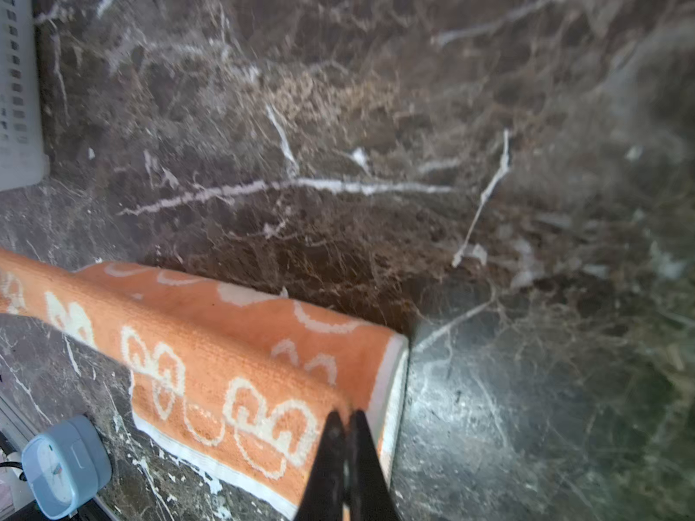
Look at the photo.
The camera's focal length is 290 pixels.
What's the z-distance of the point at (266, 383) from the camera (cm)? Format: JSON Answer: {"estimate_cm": 10.2}
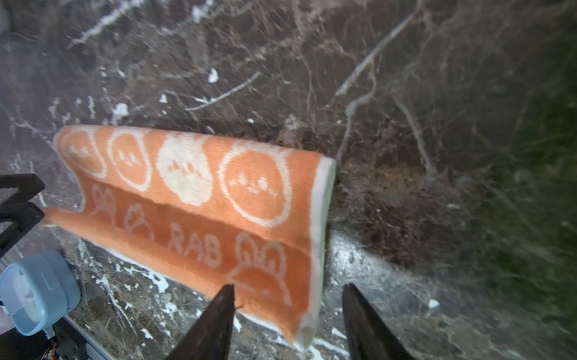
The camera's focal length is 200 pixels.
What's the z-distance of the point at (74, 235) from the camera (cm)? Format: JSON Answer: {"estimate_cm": 26.7}
